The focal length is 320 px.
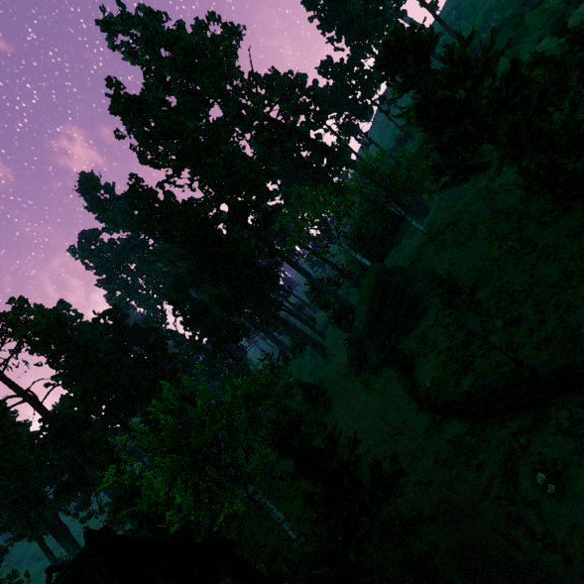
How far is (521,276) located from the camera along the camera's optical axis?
54.5 feet

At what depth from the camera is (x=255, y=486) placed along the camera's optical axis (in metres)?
14.8

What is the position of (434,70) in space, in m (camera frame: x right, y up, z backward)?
(13.93, 21.55, -30.62)

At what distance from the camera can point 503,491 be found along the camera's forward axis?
8883 mm

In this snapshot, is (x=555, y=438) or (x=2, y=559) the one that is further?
(x=2, y=559)

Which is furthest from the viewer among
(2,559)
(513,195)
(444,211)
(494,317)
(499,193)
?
(2,559)

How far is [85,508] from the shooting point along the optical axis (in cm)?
4411

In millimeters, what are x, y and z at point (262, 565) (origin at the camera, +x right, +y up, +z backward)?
(-1537, -14207, -16596)

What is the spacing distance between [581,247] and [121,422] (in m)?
44.5

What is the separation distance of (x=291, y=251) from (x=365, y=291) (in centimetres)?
2484

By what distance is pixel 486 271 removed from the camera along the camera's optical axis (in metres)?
20.4

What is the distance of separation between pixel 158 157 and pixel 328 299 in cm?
3067

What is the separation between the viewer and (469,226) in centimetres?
2530

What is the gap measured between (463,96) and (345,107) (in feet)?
195

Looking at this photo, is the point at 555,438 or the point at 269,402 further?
the point at 269,402

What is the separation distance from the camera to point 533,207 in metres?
20.6

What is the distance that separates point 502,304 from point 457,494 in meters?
9.61

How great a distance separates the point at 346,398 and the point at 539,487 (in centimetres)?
1851

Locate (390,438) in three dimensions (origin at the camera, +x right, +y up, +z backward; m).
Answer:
(5.28, -7.88, -17.03)

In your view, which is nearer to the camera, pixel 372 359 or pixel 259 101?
pixel 372 359

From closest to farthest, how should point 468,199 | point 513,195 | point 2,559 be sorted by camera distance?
point 513,195 < point 468,199 < point 2,559

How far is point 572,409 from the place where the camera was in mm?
8572

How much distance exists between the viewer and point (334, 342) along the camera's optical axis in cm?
4140
